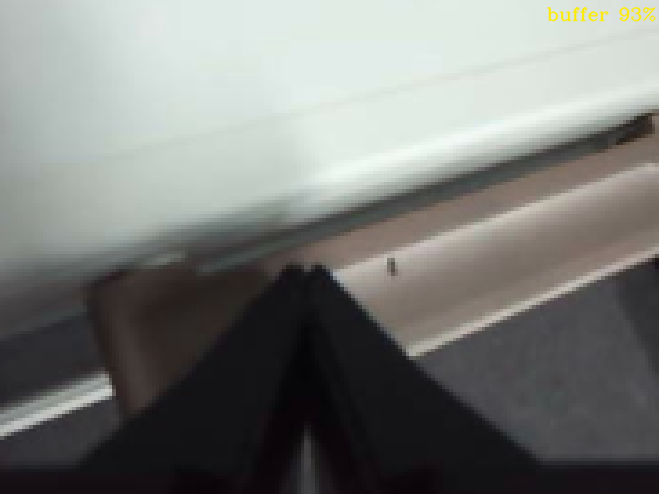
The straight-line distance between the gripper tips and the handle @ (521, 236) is 2 inches.
